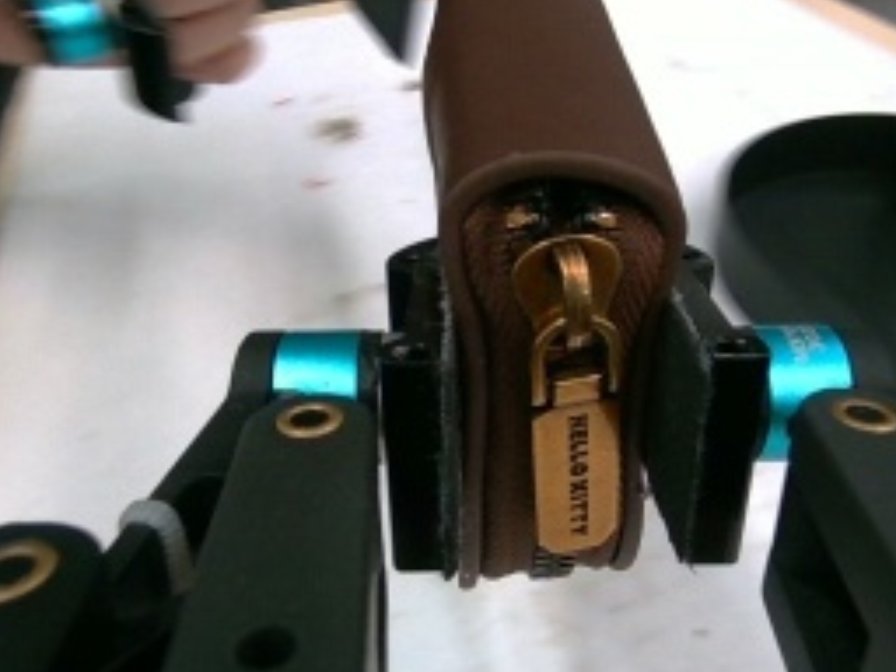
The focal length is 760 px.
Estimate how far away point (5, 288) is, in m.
0.316
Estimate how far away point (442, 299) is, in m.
0.095
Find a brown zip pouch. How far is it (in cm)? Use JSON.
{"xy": [561, 211], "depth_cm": 8.8}
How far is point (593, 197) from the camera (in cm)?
8.9
